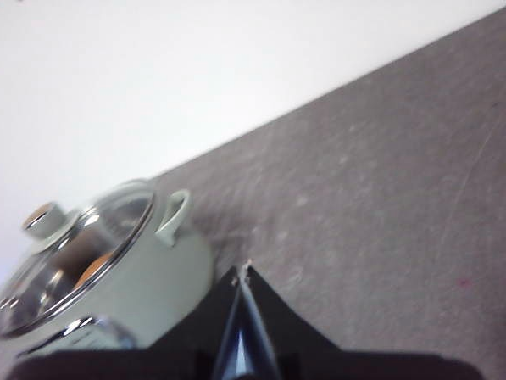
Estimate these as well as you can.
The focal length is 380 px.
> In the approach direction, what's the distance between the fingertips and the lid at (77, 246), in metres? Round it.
0.34
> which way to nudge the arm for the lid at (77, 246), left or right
left
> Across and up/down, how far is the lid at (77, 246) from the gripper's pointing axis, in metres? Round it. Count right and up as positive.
-0.22, -0.17
